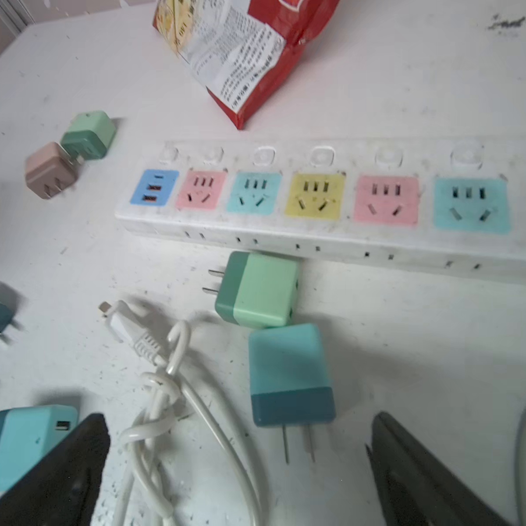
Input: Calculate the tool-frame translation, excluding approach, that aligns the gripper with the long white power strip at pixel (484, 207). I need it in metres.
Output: Right by 0.134 metres, then up by 0.039 metres.
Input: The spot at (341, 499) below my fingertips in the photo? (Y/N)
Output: Y.
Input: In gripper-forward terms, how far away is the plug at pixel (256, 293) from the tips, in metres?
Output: Approx. 0.086 metres.
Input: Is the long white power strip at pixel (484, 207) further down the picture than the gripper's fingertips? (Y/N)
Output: N.
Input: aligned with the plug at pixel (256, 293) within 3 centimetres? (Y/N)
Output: Y.
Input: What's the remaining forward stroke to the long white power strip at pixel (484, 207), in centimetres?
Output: Approx. 9.1 centimetres.
